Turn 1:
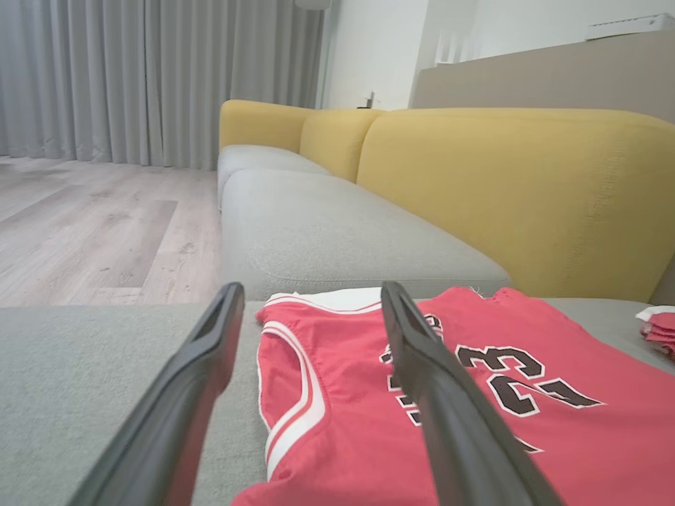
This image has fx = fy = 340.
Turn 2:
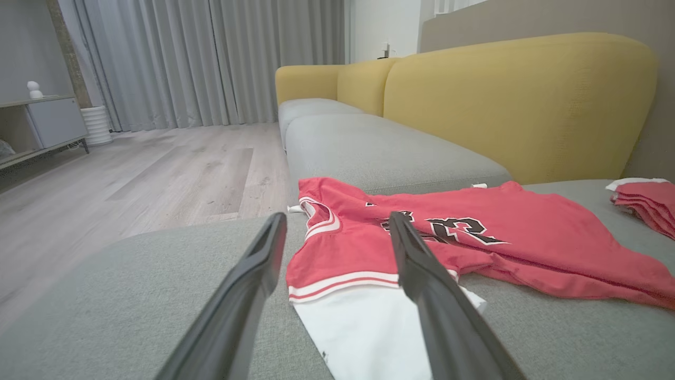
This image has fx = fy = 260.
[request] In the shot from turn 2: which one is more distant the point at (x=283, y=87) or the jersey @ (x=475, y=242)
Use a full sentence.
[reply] Of the two, the point at (x=283, y=87) and the jersey @ (x=475, y=242), the farther is the point at (x=283, y=87).
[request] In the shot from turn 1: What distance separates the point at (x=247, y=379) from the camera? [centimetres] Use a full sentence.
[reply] Seen from the camera, the point at (x=247, y=379) lies at a depth of 25.4 cm.
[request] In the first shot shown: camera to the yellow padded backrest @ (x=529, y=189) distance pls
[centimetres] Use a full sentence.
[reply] Seen from the camera, the yellow padded backrest @ (x=529, y=189) lies at a depth of 76.3 cm.
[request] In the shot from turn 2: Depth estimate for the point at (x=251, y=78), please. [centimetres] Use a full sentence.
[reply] The distance from the camera to the point at (x=251, y=78) comes out to 312.2 cm.
